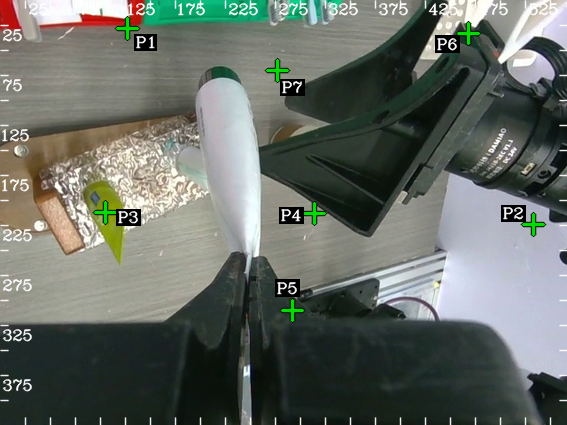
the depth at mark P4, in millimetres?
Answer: 625 millimetres
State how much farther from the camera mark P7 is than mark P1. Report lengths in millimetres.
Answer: 115 millimetres
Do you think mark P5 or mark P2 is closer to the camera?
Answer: mark P5
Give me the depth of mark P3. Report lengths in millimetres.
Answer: 292 millimetres
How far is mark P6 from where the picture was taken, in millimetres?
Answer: 194 millimetres
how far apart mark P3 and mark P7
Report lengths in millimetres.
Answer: 316 millimetres
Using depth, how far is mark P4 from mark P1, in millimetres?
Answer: 373 millimetres
